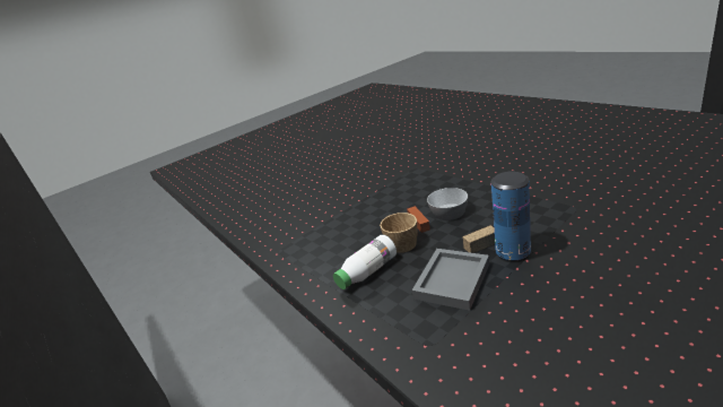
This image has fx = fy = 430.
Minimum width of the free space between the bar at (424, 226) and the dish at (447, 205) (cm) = 2.0
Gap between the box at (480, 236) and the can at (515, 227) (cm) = 0.9
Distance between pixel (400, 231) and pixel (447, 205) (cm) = 12.9
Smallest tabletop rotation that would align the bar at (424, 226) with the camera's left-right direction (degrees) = 74
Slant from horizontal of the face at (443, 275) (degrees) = 0
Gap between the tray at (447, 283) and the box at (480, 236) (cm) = 1.8
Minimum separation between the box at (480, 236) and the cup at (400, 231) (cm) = 7.9
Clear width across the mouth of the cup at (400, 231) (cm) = 6.0
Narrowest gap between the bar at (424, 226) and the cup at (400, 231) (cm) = 1.7
